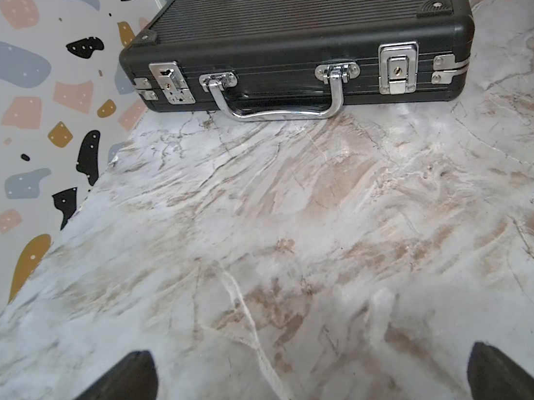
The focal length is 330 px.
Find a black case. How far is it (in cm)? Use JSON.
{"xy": [261, 18], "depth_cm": 28.7}
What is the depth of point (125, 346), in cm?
19.5
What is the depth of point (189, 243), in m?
0.235
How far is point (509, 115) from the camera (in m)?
0.250
